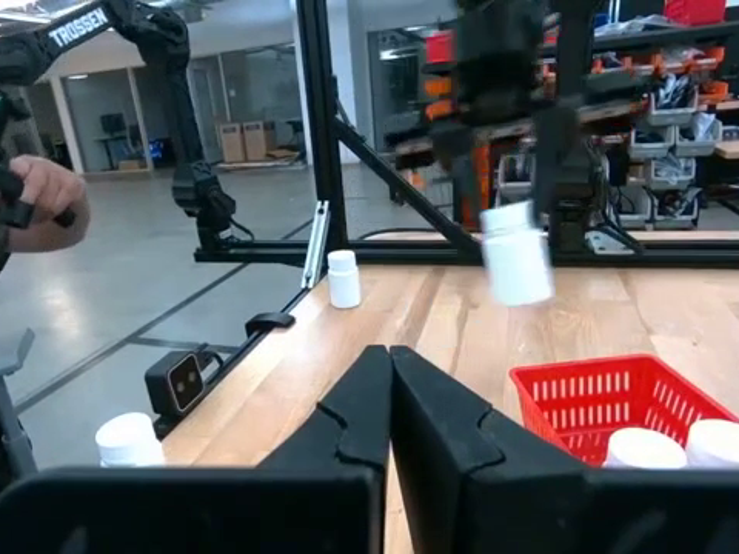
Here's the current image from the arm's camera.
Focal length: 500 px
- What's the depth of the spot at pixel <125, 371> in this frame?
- 2.254m.
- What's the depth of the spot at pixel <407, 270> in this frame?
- 0.787m.
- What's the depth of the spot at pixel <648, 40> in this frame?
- 2.356m.
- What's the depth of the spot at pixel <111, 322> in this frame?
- 2.790m.
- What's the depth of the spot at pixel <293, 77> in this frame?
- 4.586m.
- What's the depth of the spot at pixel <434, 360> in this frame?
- 0.517m.
